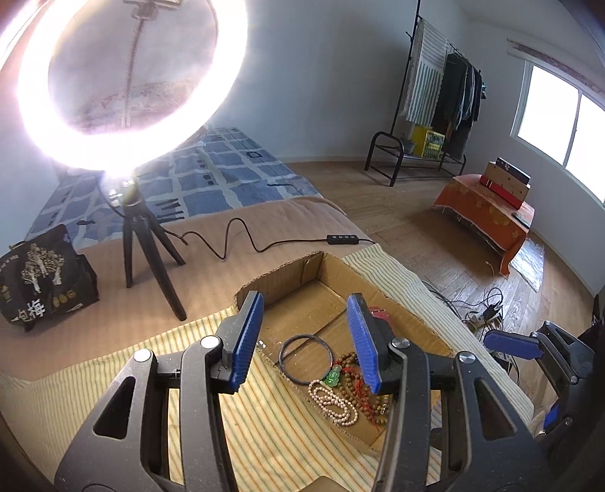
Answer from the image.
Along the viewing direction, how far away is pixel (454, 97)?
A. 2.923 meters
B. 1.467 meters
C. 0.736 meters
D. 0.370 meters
B
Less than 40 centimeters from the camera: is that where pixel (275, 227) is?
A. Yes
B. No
B
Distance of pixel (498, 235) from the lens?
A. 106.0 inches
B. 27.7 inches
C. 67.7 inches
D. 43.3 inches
D
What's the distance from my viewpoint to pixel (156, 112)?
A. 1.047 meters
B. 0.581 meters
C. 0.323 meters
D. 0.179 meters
D
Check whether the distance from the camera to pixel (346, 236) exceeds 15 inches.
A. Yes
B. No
A
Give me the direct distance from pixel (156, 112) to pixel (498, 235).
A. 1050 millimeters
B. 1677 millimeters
B
